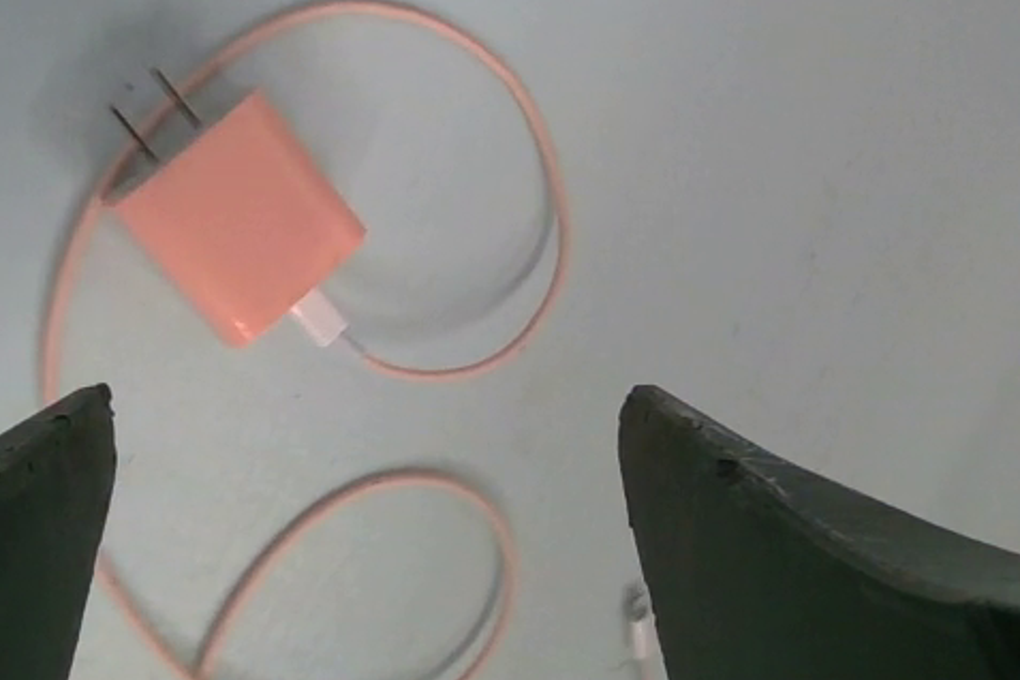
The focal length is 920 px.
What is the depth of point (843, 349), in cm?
32.1
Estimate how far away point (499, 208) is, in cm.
25.4
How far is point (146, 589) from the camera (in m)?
0.229
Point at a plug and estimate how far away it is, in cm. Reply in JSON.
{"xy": [232, 210], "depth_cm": 19.6}
